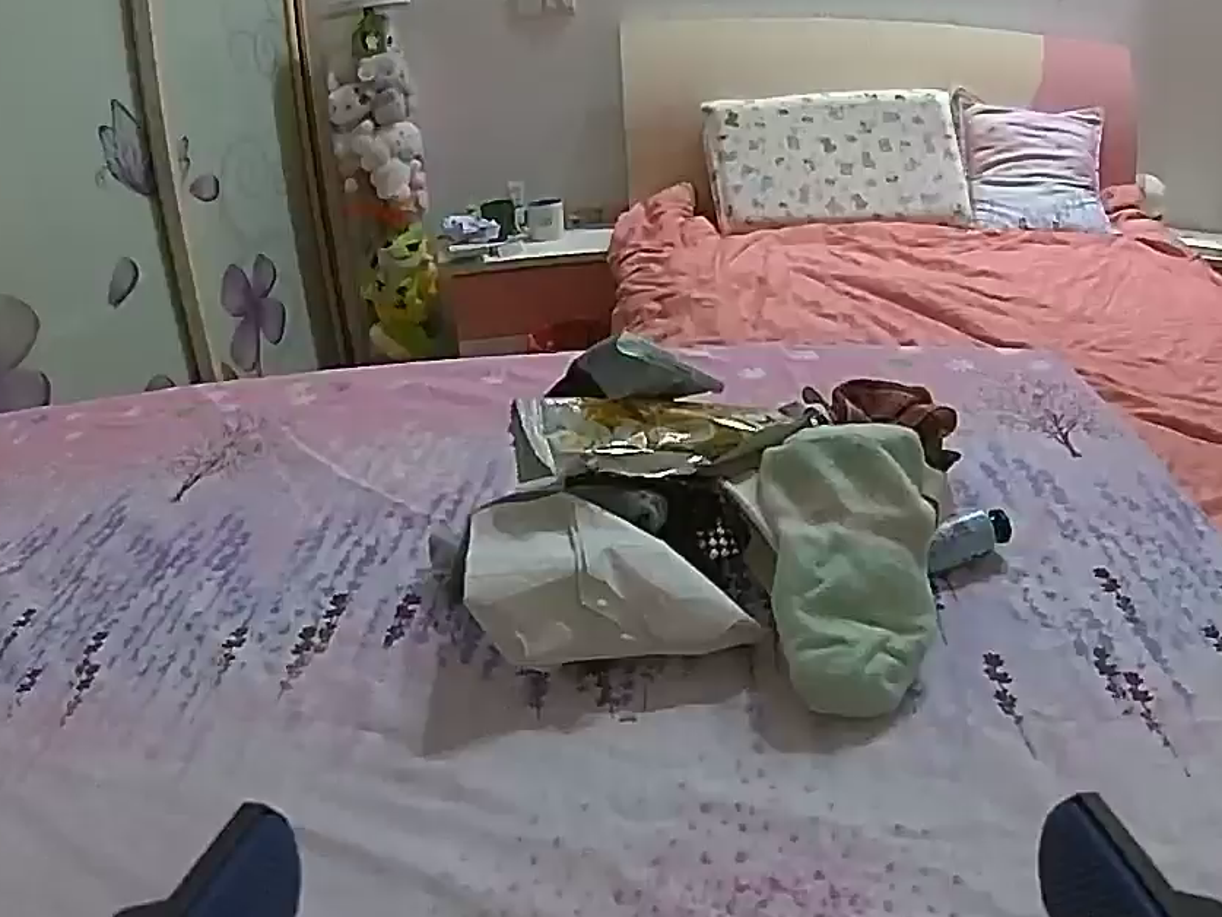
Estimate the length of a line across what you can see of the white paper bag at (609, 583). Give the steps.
True span: about 6.0 cm
Endpoints: (603, 508), (617, 660)
Apparent span = sqrt((617 - 603)^2 + (660 - 508)^2) = 153 px
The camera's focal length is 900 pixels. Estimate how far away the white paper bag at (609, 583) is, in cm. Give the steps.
Distance from the camera = focal length * true span / apparent span = 900 * 6.0 / 153 = 35.3 cm
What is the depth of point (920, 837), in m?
0.27
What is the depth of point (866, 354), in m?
0.62
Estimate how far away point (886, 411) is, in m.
0.43
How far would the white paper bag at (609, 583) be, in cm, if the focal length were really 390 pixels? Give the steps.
Distance from the camera = focal length * true span / apparent span = 390 * 6.0 / 153 = 15.3 cm
